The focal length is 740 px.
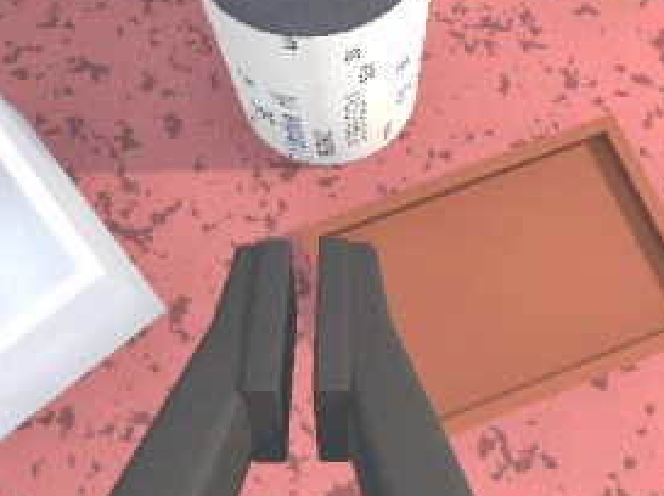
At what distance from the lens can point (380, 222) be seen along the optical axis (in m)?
0.292

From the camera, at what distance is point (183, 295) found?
0.292 m

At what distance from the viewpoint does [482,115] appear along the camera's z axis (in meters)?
0.304

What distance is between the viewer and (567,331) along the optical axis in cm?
27.8

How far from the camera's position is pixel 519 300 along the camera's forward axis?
0.282 metres

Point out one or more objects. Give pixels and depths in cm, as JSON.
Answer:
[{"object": "tray", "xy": [529, 273], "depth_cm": 28.4}]

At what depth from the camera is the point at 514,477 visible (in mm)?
270

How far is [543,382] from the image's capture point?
0.266 meters

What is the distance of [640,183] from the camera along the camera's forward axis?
28.1cm
